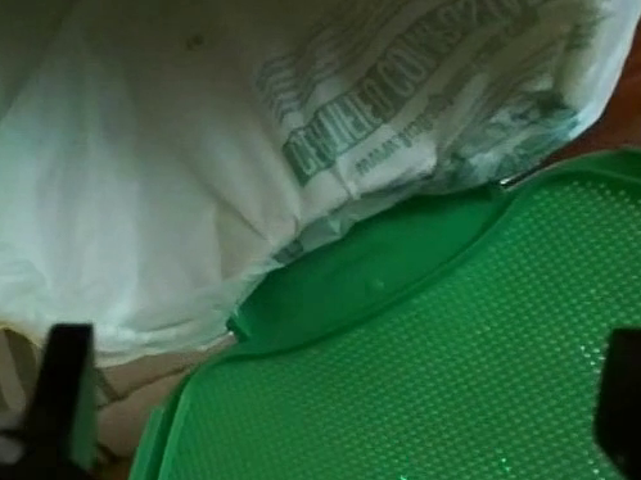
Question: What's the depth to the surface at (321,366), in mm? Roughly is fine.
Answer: Roughly 355 mm.

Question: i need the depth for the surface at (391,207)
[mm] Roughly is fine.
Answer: It's about 365 mm away.

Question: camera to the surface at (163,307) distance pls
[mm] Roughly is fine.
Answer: The depth is 356 mm.

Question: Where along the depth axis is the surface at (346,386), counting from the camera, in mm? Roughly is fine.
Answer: Estimated at 347 mm.

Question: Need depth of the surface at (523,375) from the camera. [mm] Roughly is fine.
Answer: 328 mm, roughly.

